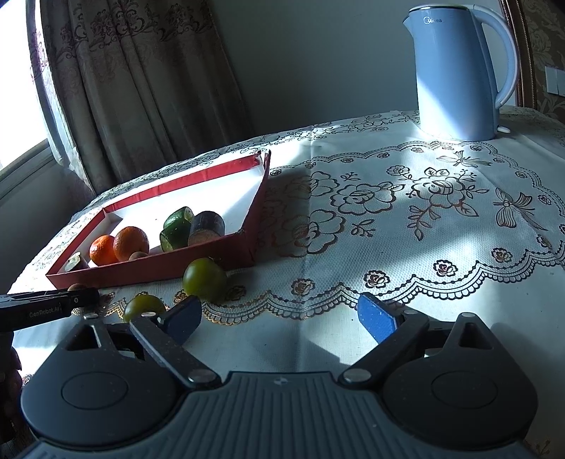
Estimate how far the spot at pixel <357, 132> lies from the spot at pixel <461, 69> in the physical scene.
[1] 9 inches [2] 16 inches [3] 3 inches [4] 5 inches
Answer: 1
What depth would a depth sensor at the camera report for the spot at pixel <468, 93>?
[1] 11 inches [2] 18 inches
Answer: 1
The spot at pixel <113, 144> vs the spot at pixel <398, 194>, which is nearer the lens?
[1] the spot at pixel <113, 144> [2] the spot at pixel <398, 194>
Answer: 2
Is the spot at pixel <341, 296> more remote from the camera than the spot at pixel <461, 69>?
[1] No [2] Yes
Answer: 1
Tell me the distance between the camera and the spot at pixel <241, 312>.
[1] 7 inches [2] 15 inches
Answer: 1
What's the distance from my viewpoint to the spot at pixel <357, 132>?
[1] 9 inches [2] 36 inches [3] 5 inches [4] 18 inches
Answer: 4
If I drew a straight line from the spot at pixel <468, 93> to the spot at pixel <341, 296>, how long would it be?
[1] 3 inches [2] 9 inches [3] 5 inches [4] 15 inches
Answer: 4
